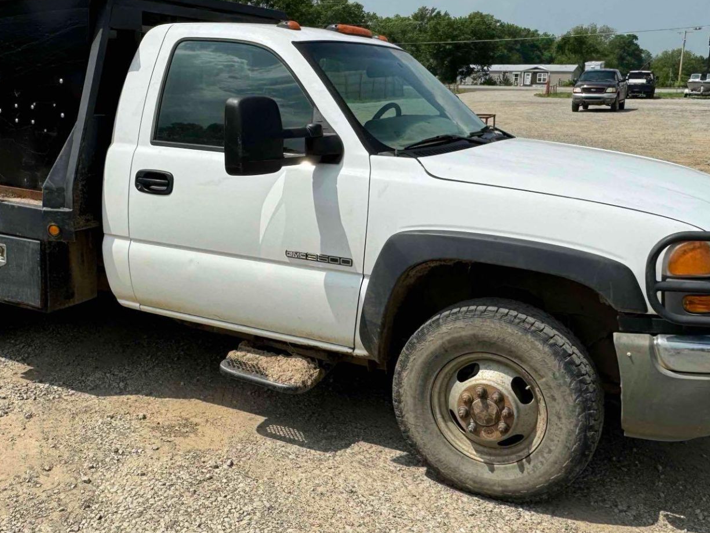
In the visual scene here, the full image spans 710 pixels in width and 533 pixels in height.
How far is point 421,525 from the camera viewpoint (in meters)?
3.28

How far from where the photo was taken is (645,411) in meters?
3.16

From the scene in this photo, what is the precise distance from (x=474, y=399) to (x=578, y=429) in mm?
418

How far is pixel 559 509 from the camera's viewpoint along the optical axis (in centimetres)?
345

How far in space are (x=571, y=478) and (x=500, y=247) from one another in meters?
0.96

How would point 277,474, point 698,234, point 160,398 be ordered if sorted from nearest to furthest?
point 698,234
point 277,474
point 160,398

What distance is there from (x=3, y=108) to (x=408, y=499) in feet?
9.73

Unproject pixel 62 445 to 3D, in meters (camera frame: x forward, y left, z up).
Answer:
(3.78, 1.40, -0.85)

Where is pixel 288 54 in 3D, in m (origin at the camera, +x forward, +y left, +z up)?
(3.70, 0.31, 0.99)

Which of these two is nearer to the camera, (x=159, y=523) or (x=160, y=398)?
(x=159, y=523)

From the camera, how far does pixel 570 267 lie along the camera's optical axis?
3123 millimetres

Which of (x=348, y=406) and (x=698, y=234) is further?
(x=348, y=406)

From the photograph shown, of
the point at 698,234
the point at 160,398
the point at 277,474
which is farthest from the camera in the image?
the point at 160,398

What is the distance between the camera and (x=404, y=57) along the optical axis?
4470mm

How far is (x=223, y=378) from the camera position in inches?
182

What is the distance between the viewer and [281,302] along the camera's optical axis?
3702 millimetres

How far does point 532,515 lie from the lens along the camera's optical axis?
11.2ft

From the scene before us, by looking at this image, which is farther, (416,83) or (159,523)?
(416,83)

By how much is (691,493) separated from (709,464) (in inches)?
12.2

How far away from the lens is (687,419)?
3130 millimetres

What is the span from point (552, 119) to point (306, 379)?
28.3 meters

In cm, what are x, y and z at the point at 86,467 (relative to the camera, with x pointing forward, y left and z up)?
(358, 121, -91)

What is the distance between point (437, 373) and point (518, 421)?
0.38 m
